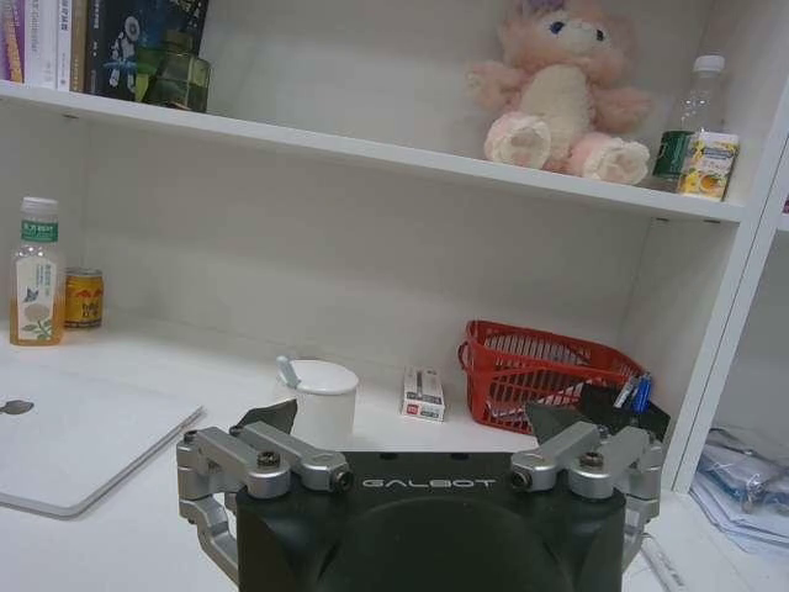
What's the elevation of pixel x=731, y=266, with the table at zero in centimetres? 27.9
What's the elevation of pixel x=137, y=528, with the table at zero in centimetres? 0.0
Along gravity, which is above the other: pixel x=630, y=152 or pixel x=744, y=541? pixel x=630, y=152
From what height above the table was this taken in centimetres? 28.3
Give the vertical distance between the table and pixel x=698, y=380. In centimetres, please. 14.3
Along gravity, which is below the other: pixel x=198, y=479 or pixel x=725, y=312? pixel x=198, y=479
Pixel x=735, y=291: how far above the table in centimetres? 25.3
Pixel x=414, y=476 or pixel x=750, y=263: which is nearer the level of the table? pixel x=414, y=476
